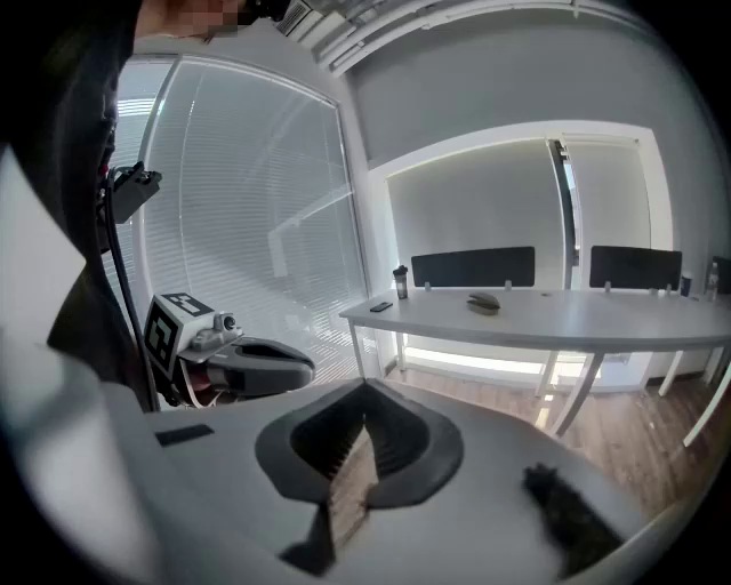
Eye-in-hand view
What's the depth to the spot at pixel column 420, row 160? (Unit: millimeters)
The z-distance from the camera to the spot at pixel column 420, row 160 is 1130 mm.
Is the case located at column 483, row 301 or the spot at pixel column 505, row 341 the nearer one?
Looking at the case located at column 483, row 301 and the spot at pixel column 505, row 341, what sits nearer the lens is the spot at pixel column 505, row 341.
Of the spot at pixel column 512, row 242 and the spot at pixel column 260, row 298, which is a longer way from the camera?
Measured from the camera, the farther of the spot at pixel column 512, row 242 and the spot at pixel column 260, row 298 is the spot at pixel column 512, row 242.
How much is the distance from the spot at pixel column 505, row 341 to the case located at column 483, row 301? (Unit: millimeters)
The segment joining the spot at pixel column 505, row 341 and the case located at column 483, row 301 has a length of 227 mm.
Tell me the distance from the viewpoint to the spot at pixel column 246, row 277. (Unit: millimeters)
Along the camera's viewing axis, the spot at pixel column 246, row 277 is 680 mm out.
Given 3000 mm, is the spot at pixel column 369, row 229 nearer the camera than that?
Yep.
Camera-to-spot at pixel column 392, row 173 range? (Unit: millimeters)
The scene depth at the spot at pixel column 392, row 173 is 1315 mm.
